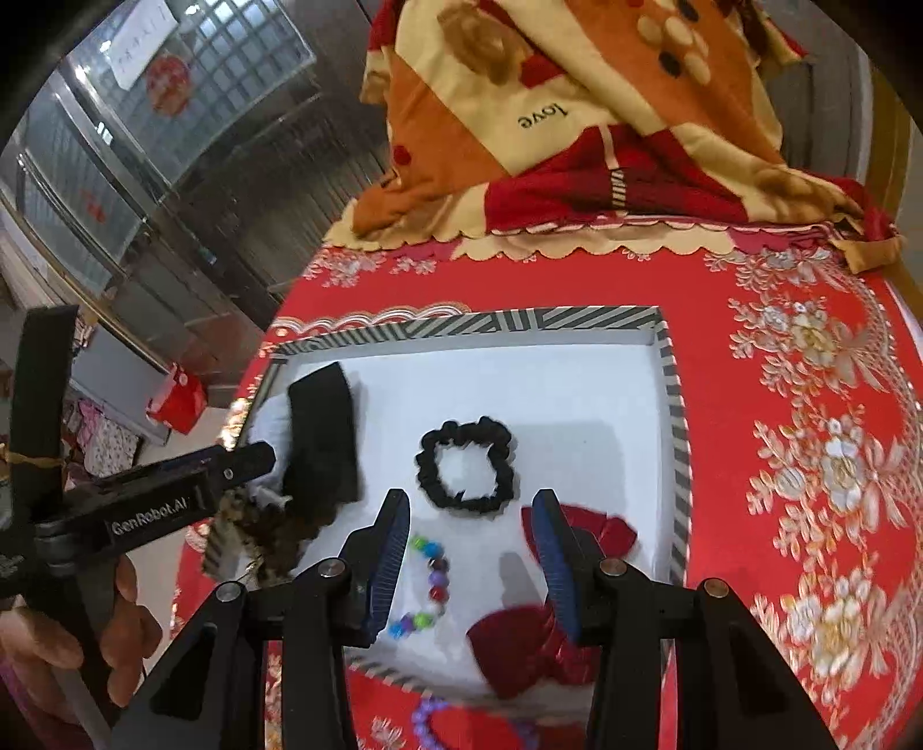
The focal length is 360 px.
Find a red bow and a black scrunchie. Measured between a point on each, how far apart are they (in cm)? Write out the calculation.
Red bow: at (520, 647), depth ≈ 14.5 cm
Black scrunchie: at (485, 431), depth ≈ 21.9 cm
Gap across the image ≈ 10.4 cm
Depth gap = 21.9 - 14.5 = 7.4 cm
Distance = sqrt(gap across the image^2 + depth gap^2) = sqrt(10.4^2 + 7.4^2) = 12.8 cm
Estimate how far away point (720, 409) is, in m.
0.185
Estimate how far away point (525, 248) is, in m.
0.306
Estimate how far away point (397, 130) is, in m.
0.340
